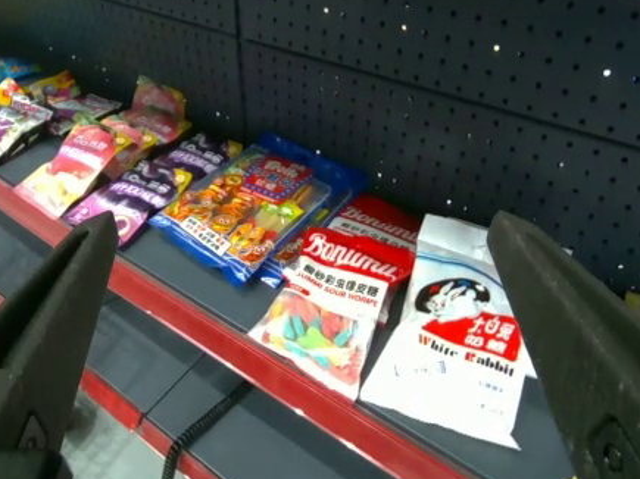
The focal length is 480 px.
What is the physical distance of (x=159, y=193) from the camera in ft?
2.148

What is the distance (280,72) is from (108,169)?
28.2 centimetres

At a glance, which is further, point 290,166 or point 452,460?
point 290,166

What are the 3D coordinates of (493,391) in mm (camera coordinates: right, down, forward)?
(157, 140, 464)

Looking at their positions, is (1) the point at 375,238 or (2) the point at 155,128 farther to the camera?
(2) the point at 155,128

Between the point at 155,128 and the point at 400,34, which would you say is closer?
the point at 400,34

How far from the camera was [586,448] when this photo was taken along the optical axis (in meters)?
0.093

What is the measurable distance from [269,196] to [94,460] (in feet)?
2.211

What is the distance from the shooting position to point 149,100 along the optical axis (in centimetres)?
83.5

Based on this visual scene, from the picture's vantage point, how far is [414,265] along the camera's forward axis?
540 mm

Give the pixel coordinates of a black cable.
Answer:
(206, 420)

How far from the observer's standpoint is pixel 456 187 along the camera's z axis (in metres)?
0.631

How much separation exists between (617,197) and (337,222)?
0.297m

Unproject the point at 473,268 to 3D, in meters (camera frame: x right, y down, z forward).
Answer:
(0.159, 0.031, 0.533)

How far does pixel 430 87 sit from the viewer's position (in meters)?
0.568

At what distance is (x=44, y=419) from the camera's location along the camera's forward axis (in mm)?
81

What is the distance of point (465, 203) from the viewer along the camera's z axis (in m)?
0.639

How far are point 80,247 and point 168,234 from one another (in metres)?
0.503
